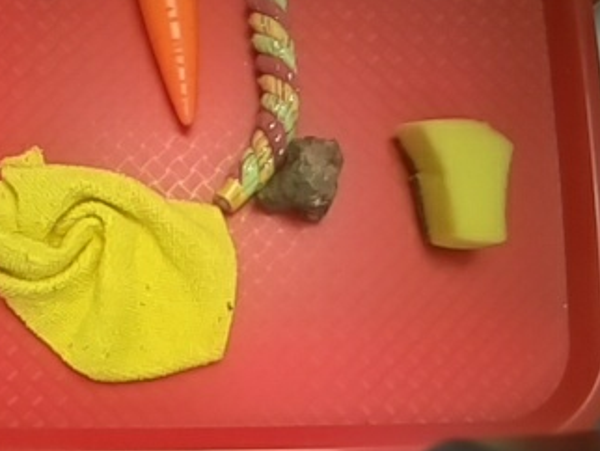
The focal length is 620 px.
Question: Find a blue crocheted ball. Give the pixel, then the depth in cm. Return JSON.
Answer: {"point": null, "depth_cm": null}

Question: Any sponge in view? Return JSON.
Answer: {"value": true}

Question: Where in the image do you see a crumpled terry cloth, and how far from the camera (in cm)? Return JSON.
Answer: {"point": [109, 267], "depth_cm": 25.7}

